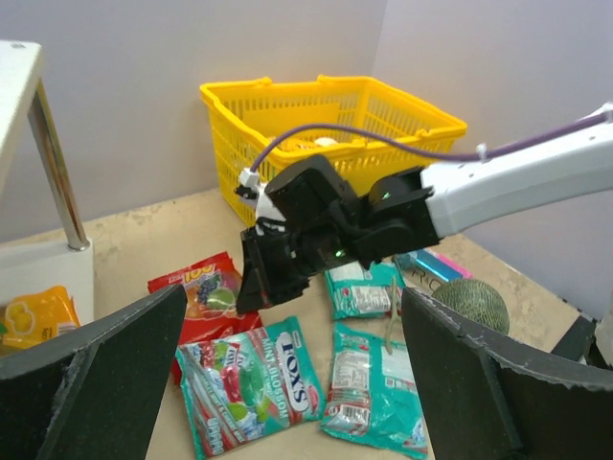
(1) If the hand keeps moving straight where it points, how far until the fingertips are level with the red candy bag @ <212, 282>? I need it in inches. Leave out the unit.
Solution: 9
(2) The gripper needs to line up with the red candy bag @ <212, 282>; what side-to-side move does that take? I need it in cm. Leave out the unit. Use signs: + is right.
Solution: -13
